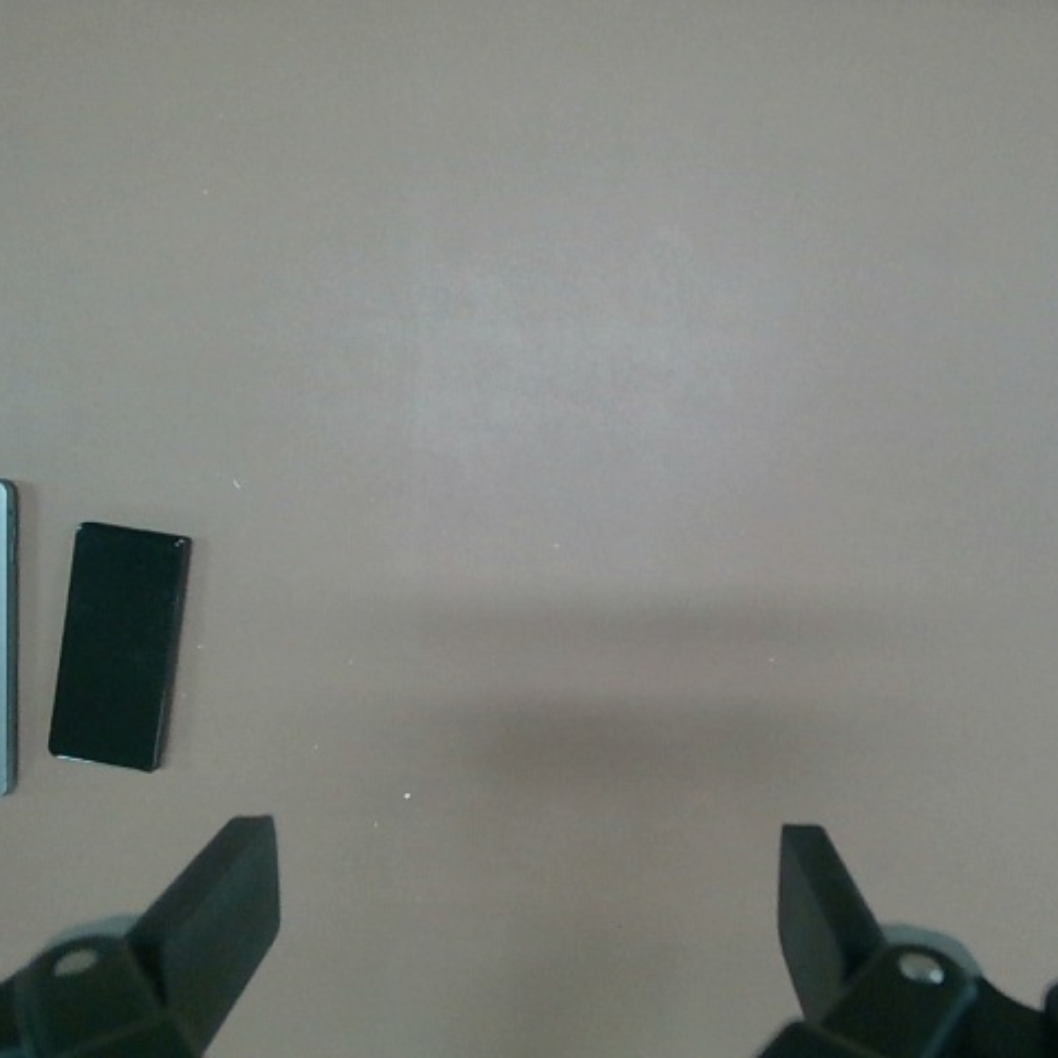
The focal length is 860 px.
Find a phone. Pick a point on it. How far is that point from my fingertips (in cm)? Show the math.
Where the fingertips would meet: at (537, 843), depth ≈ 16.4 cm
Phone: at (115, 682), depth ≈ 55.1 cm
Ahead = object depth - fingertip depth = 55.1 - 16.4 = 38.7 cm
Right of the fingertips ≈ -30.1 cm
Down from the fingertips ≈ 3.8 cm
Distance = sqrt(ahead^2 + right^2 + down^2) = sqrt(38.7^2 + (-30.1)^2 + 3.8^2) = 49.2 cm
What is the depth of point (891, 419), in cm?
54.9
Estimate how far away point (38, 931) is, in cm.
57.6
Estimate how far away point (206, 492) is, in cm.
55.2
